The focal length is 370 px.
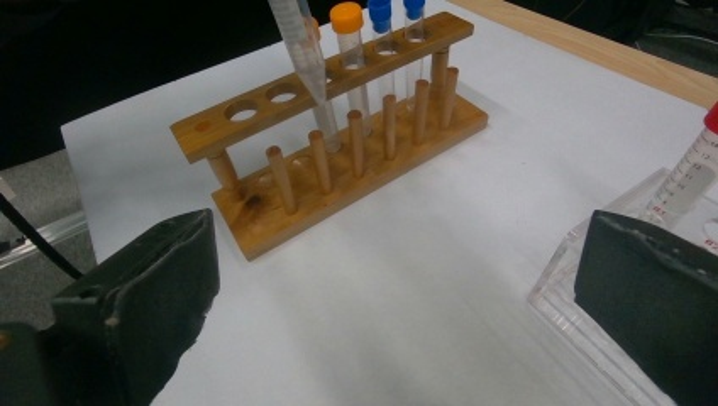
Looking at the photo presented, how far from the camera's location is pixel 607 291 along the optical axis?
0.254ft

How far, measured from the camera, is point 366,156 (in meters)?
0.306

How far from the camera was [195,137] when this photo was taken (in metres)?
0.227

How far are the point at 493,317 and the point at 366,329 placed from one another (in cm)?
7.9

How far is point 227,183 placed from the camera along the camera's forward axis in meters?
0.267

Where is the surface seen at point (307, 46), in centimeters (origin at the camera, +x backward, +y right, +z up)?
(-18.2, -2.5, 7.7)

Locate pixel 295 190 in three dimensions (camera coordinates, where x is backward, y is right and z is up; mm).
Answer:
(-289, -49, 9)

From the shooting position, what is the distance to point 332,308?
23.9 centimetres

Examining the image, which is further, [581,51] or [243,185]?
[581,51]

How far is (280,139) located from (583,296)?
31.0 cm

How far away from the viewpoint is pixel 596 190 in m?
0.284

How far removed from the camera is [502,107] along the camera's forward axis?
1.176ft

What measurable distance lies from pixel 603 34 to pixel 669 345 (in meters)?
1.686

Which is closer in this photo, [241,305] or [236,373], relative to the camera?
[236,373]

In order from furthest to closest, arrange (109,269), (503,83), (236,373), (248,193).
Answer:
(503,83) → (248,193) → (236,373) → (109,269)

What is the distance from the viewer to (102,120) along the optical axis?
39.9 cm

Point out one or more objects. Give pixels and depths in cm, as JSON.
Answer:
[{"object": "wooden rack", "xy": [280, 217], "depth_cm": 27.2}, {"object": "orange-capped tube", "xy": [347, 32], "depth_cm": 23.7}]

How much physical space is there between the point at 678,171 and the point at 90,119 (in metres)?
0.510
